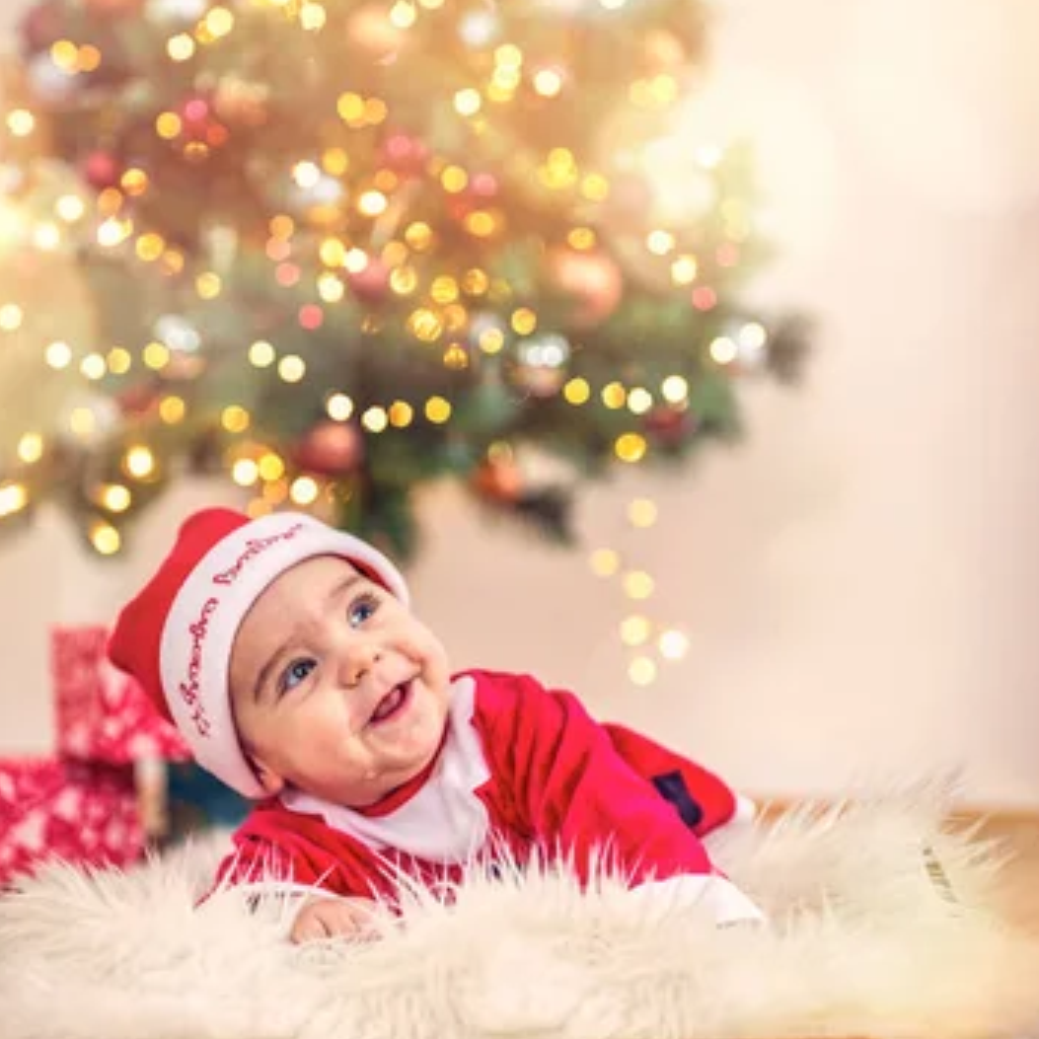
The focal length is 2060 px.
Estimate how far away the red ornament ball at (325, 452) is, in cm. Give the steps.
Opposite edges: (297, 452), (361, 452)
Physical span ≈ 9.0 cm
Span in pixels = 361 - 297 = 64 px
Depth = focal length × physical span / span in pixels = 2060 × 9.0 / 64 = 289.7 cm
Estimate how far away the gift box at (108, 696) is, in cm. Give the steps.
Opposite edges: (103, 625), (103, 767)
Physical span ≈ 17.0 cm
Span in pixels = 767 - 625 = 142 px
Depth = focal length × physical span / span in pixels = 2060 × 17.0 / 142 = 246.6 cm
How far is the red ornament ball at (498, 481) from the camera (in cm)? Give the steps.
Opposite edges: (467, 481), (522, 481)
Physical span ≈ 8.1 cm
Span in pixels = 522 - 467 = 55 px
Depth = focal length × physical span / span in pixels = 2060 × 8.1 / 55 = 303.4 cm
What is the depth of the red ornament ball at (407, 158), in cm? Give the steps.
Opposite edges: (381, 157), (429, 157)
Physical span ≈ 6.9 cm
Span in pixels = 429 - 381 = 48 px
Depth = focal length × physical span / span in pixels = 2060 × 6.9 / 48 = 296.1 cm
